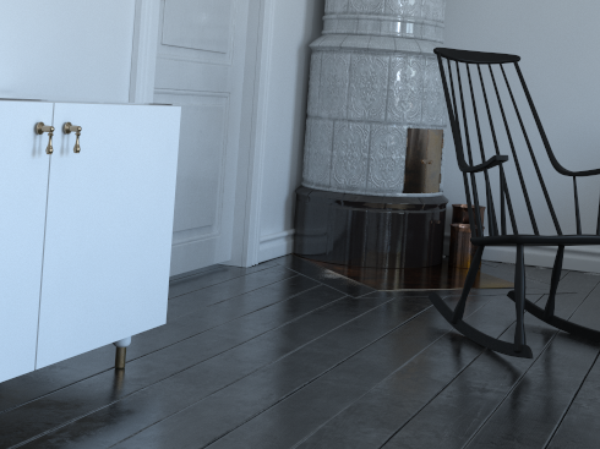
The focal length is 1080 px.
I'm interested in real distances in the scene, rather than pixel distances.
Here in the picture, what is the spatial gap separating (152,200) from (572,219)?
3000 millimetres

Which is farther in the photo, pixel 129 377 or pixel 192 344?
pixel 192 344

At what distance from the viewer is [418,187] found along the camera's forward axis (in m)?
5.13

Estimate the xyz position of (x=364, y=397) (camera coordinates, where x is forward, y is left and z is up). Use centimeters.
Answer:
(293, -17, -45)

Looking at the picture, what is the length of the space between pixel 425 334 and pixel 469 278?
24 centimetres

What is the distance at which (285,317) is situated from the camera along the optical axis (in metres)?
3.87

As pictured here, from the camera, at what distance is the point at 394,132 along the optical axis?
5.04 m

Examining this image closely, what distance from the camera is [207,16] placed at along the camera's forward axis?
4428 millimetres

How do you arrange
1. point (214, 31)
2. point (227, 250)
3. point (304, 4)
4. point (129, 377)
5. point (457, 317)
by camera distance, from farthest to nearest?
point (304, 4)
point (227, 250)
point (214, 31)
point (457, 317)
point (129, 377)

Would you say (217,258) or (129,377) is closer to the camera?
(129,377)

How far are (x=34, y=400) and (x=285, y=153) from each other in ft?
8.74

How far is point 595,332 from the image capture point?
3748 mm

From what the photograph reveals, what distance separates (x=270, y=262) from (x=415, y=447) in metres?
2.60

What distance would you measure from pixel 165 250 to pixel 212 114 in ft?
5.28

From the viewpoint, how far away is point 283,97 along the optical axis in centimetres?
512

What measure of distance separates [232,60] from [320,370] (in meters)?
1.93

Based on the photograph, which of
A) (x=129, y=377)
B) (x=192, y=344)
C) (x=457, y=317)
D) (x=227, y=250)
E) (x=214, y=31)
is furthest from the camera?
(x=227, y=250)

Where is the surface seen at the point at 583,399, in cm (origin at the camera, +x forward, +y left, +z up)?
(301, -79, -48)

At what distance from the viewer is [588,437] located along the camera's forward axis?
268 cm

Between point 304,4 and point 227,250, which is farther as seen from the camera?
point 304,4

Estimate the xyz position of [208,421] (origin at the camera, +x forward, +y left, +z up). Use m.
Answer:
(2.65, 0.21, -0.46)

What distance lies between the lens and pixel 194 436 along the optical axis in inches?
99.9

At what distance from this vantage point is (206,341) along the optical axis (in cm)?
344
